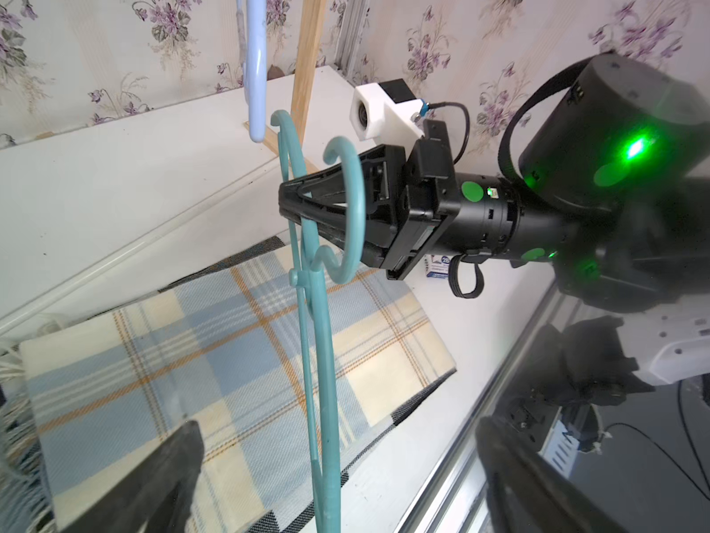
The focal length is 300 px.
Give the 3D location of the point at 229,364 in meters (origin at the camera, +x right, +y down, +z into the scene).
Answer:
(-0.145, 0.105, 0.338)

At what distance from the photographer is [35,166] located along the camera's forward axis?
410 mm

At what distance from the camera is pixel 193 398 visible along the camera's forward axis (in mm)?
312

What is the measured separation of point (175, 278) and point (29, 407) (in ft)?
0.581

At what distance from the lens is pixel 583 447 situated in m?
0.448

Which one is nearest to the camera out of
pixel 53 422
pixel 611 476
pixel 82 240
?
pixel 53 422

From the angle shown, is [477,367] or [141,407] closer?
[141,407]

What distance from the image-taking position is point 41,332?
0.321 m

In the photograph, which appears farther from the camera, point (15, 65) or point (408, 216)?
point (15, 65)

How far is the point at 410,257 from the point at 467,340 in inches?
13.06

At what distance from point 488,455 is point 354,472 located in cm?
31.5

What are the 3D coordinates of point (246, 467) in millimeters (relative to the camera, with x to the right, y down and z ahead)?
(-111, 191, 302)

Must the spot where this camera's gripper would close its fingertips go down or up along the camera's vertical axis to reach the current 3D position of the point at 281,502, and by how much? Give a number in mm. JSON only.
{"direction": "down", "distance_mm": 176}

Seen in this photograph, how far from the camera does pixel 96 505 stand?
2.42 inches

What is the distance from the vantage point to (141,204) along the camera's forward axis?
0.430 metres

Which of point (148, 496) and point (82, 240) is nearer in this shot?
point (148, 496)

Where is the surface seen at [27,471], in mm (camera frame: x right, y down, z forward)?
(-293, 171, 256)

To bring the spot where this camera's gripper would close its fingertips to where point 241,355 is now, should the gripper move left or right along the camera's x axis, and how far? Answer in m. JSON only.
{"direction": "left", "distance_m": 0.131}

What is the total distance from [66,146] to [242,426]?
1.572 feet

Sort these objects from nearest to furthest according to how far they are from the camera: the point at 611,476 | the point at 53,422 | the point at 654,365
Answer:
the point at 53,422 → the point at 654,365 → the point at 611,476

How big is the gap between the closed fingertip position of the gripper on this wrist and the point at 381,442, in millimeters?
321

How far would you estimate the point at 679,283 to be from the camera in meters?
0.186

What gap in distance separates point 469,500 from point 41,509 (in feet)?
1.432

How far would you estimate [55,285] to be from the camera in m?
0.348

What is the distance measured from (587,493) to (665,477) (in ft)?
0.521

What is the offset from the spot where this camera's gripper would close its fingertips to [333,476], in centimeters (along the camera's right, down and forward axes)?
(-0.7, 4.5, 4.8)

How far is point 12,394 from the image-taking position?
0.275 metres
